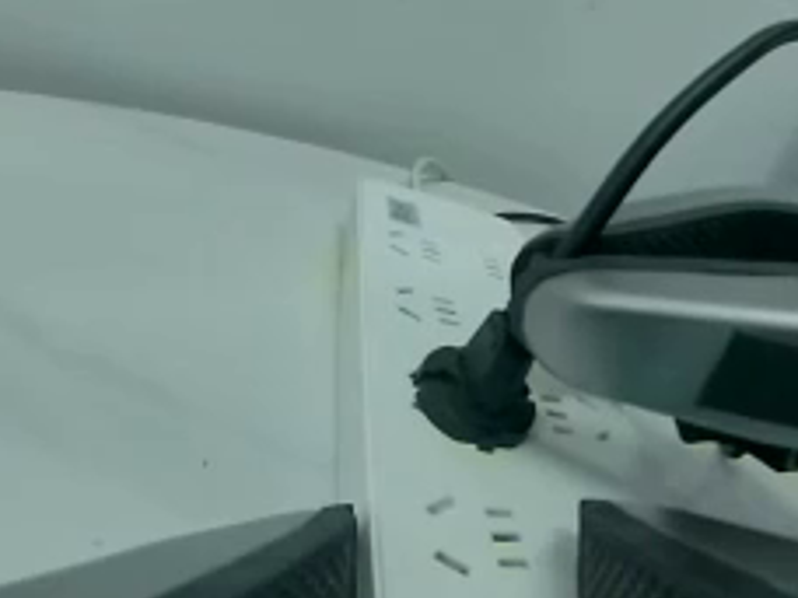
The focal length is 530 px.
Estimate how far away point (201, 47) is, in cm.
31.0
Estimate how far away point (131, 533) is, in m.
0.11
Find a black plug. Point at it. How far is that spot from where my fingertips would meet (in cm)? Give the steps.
Where the fingertips would meet: pixel (505, 491), depth ≈ 11.0 cm
Black plug: pixel (474, 389), depth ≈ 12.0 cm
Ahead = object depth - fingertip depth = 12.0 - 11.0 = 1.0 cm
Right of the fingertips ≈ -0.7 cm
Down from the fingertips ≈ -2.1 cm
Distance = sqrt(ahead^2 + right^2 + down^2) = sqrt(1.0^2 + (-0.7)^2 + (-2.1)^2) = 2.4 cm
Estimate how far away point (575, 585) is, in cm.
10.2
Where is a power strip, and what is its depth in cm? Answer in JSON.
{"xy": [463, 536], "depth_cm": 10.3}
